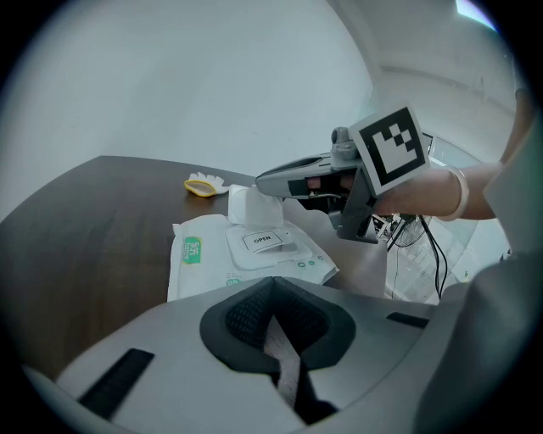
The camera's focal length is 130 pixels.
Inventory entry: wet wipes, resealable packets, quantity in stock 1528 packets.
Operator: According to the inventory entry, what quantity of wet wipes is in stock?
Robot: The quantity in stock is 1528 packets.
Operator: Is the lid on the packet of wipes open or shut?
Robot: It is shut.
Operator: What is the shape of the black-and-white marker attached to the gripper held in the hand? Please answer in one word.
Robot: Square
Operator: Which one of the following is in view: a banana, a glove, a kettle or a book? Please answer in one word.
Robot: Glove
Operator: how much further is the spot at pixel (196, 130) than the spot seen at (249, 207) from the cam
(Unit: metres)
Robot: about 0.319 m
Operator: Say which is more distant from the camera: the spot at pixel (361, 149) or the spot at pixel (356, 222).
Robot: the spot at pixel (356, 222)
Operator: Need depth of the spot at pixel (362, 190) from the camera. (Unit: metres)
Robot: about 0.111 m
